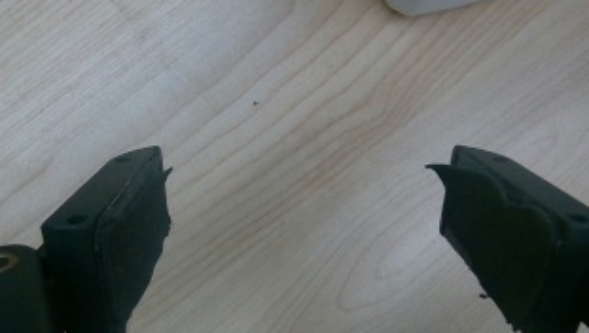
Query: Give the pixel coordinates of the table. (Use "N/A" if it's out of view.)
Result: x=256, y=99
